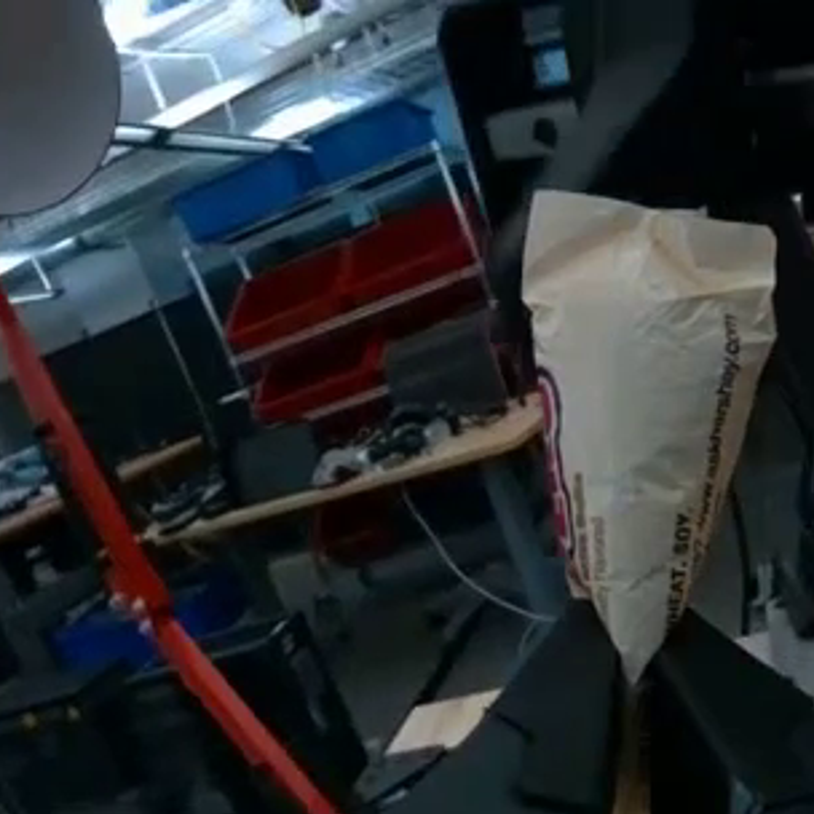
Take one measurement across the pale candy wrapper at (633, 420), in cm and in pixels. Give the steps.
True size ≈ 4.3 cm
Edge pixels: (607, 632), (660, 212)
Size in pixels = √((660 - 607)² + (632 - 212)²) = 423 px
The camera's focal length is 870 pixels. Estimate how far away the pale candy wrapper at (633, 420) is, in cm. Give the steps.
Distance from the camera = focal length × true size / size in pixels = 870 × 4.3 / 423 = 8.8 cm
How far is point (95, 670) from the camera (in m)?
2.539
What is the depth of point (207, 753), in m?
2.346
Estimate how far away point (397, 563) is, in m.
3.681
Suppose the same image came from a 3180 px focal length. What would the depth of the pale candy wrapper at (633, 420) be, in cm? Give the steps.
Distance from the camera = focal length × true size / size in pixels = 3180 × 4.3 / 423 = 32.3 cm
